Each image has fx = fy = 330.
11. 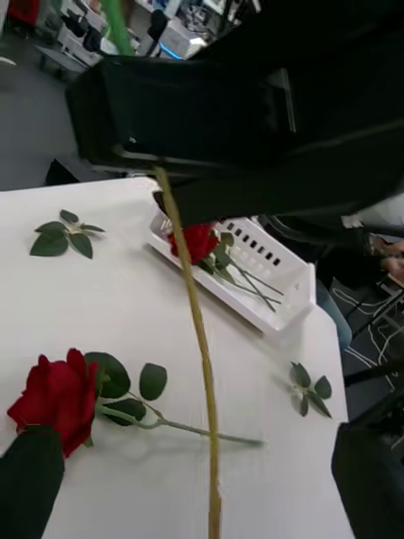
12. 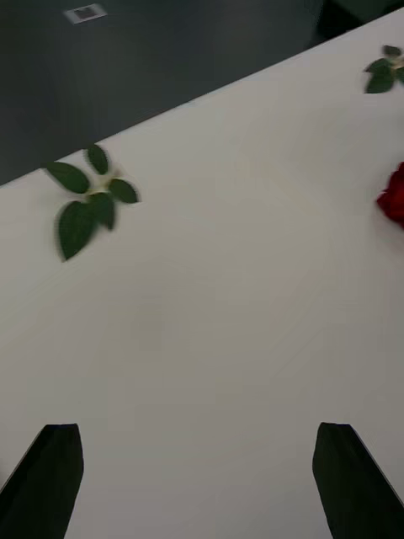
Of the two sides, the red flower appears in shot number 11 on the left.
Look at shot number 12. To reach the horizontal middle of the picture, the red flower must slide left.
